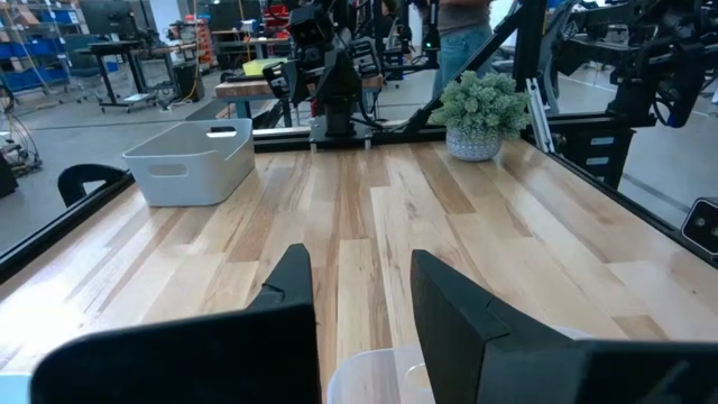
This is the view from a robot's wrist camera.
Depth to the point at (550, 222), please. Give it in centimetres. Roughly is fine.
Approximately 43 centimetres.
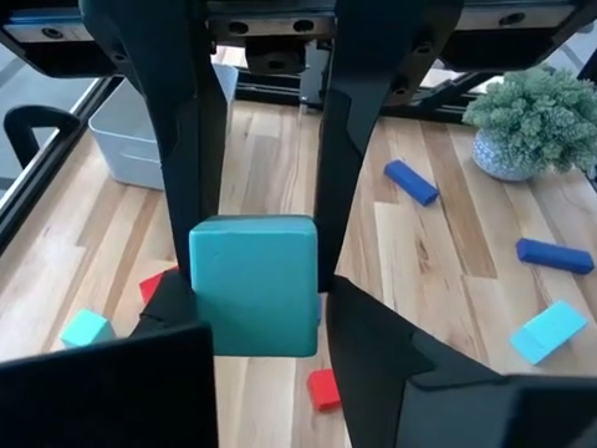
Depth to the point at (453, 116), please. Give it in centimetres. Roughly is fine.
Approximately 66 centimetres.
